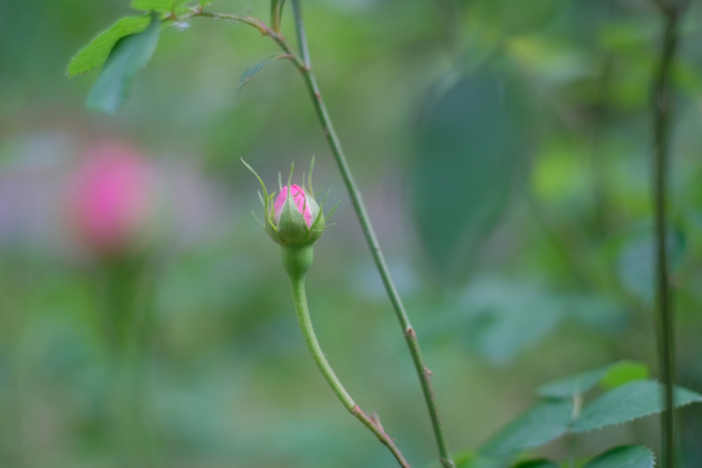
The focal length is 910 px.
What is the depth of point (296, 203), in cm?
16.6
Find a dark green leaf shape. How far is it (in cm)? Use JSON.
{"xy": [465, 165], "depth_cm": 21.6}
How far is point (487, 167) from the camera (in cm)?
21.5
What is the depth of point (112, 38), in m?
0.164
